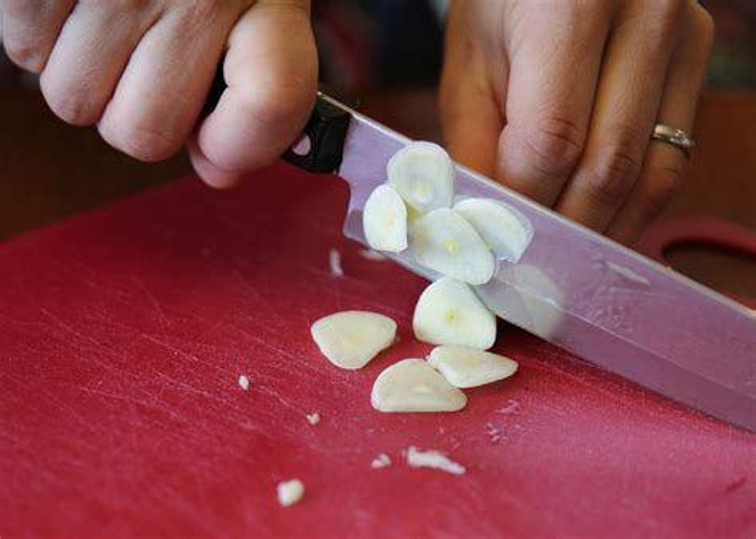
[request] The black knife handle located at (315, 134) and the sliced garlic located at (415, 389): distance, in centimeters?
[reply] 6 cm
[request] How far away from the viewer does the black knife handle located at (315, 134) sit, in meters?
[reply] 0.35 m
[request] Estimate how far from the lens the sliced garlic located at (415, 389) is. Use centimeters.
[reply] 33 cm
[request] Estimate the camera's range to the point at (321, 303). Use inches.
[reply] 15 in
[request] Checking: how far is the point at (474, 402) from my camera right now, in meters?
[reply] 0.34 m
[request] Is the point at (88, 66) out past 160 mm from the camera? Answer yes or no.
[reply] yes
